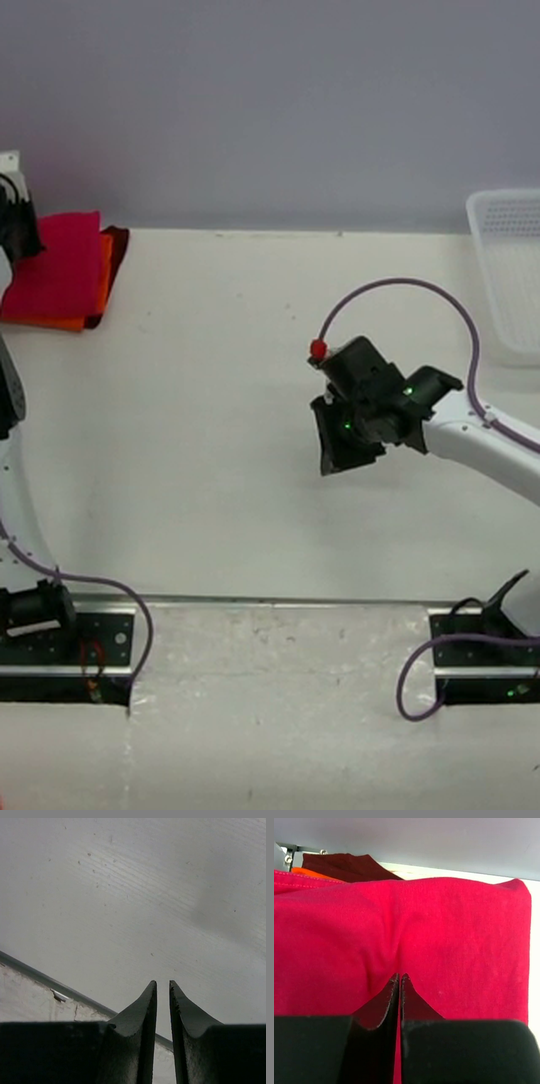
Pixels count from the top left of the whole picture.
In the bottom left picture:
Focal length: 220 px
With respect to the gripper, is the thin metal strip located at 28,967 located on the left or on the right?
Left.
Question for the scene: gripper goes 60 mm ahead in its facing direction — is the thin metal strip located at 28,967 still beyond it? (Y/N)
Y.
